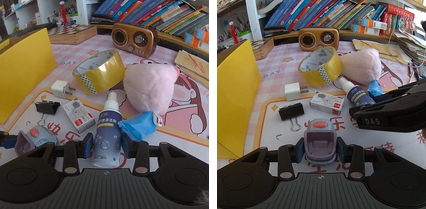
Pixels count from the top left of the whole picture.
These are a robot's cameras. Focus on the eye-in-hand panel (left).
Distance (the bench at (182, 144), the pink plush toy at (148, 87)) - 0.106 metres
deeper of the dark blue spray bottle at (108, 128) and the white plug adapter at (60, 89) - the white plug adapter
depth of the bench at (182, 144) - 0.148 metres
the pink plush toy at (148, 87) depth - 0.141 metres
farther item, the black binder clip at (47, 106) vs the brown retro radio at (134, 39) - the brown retro radio
the yellow cardboard box at (14, 77) z-depth - 0.188 metres
viewer distance to the spot at (21, 122) - 0.189 metres
